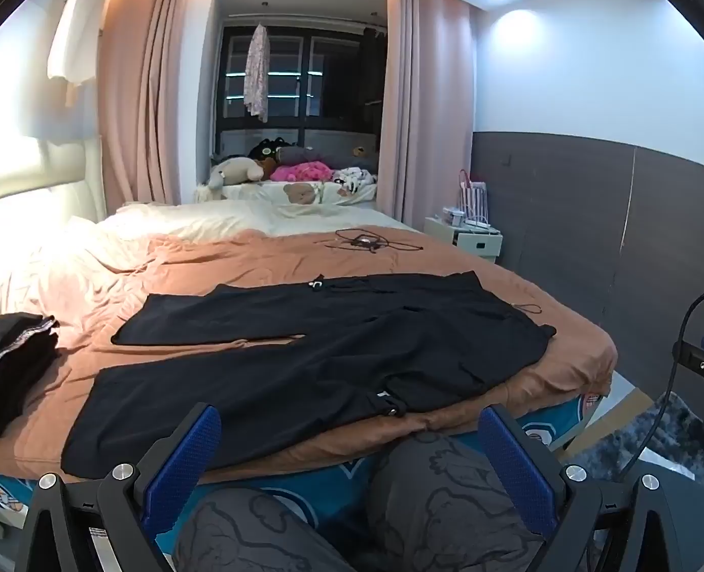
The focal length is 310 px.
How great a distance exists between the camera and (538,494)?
5.7cm

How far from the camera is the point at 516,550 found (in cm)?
18.4

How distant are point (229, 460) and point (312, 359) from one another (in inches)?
7.87

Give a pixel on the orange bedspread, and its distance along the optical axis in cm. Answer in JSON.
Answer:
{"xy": [222, 265], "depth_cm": 87.6}

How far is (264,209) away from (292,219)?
15.5 centimetres

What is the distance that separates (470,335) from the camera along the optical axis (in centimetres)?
54.1

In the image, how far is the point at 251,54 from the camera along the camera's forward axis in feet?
5.380

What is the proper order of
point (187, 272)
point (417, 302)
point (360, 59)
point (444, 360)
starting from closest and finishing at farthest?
point (444, 360) < point (417, 302) < point (187, 272) < point (360, 59)

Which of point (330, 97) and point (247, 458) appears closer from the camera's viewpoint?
point (247, 458)

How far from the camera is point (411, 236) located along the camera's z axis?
1240 millimetres

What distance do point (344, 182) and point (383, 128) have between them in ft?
1.444

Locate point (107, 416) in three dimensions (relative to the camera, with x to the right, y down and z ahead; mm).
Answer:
(-335, 168, 299)

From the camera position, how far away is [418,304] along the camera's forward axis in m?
0.672

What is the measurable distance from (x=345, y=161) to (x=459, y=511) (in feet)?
6.885

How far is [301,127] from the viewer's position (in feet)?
7.973

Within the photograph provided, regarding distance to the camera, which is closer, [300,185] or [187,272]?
[187,272]

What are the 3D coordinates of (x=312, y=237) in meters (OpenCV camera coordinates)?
(-0.147, -0.186, 1.163)

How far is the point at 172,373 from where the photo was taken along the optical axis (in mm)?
411
